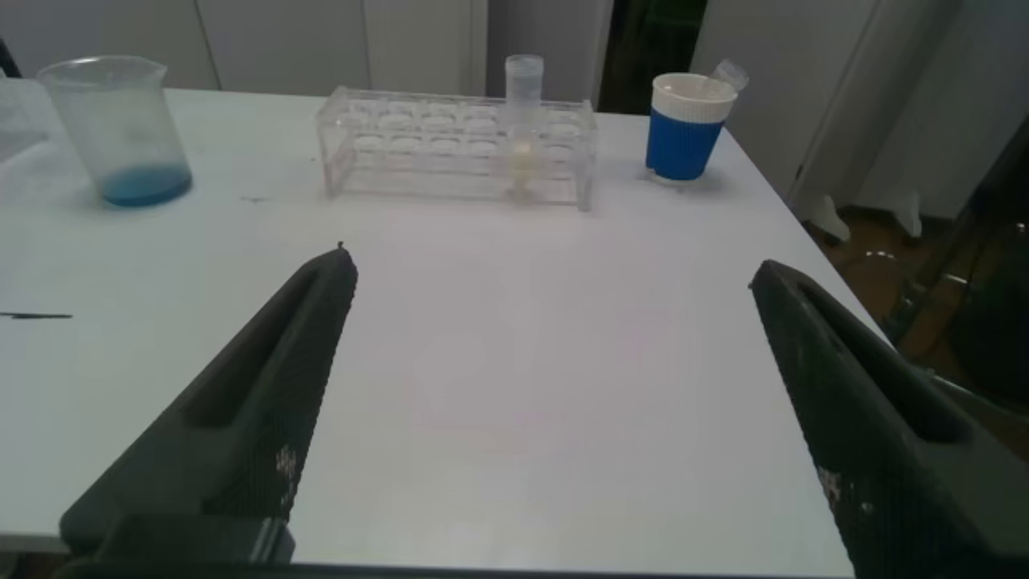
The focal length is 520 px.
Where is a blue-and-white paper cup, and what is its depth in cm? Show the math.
Position in the image: (695, 97)
Endpoints: (687, 179), (696, 75)
Size in pixels = √((696 - 687)² + (179 - 75)²) = 104 px
Physical size ≈ 10.0 cm
Distance = focal length × physical size / size in pixels = 520 × 10.0 / 104 = 50.0 cm
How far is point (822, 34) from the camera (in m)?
1.33
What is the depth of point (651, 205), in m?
0.49
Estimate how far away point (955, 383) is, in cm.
130.3
